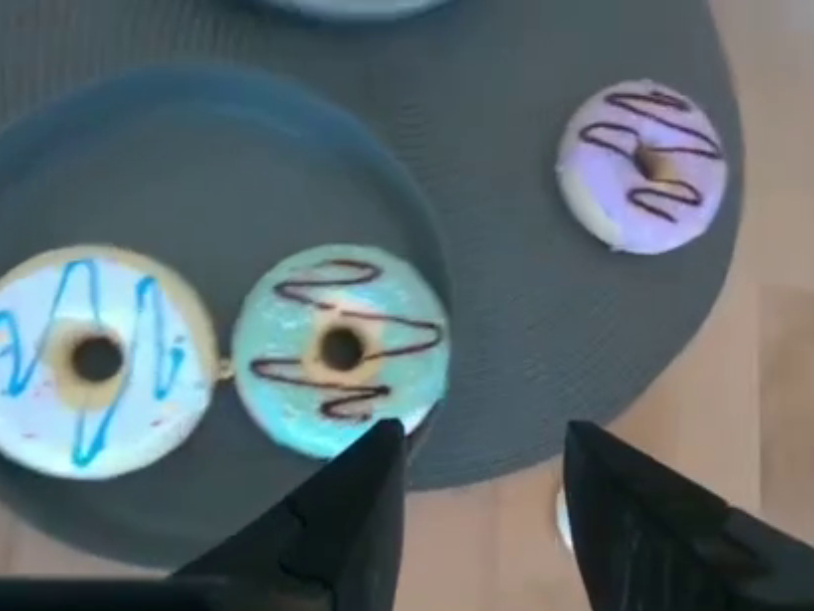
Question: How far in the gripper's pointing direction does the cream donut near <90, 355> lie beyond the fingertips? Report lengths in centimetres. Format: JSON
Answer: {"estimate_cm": 11.0}

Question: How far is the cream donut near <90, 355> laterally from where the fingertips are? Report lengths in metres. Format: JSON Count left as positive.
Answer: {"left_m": 0.125}

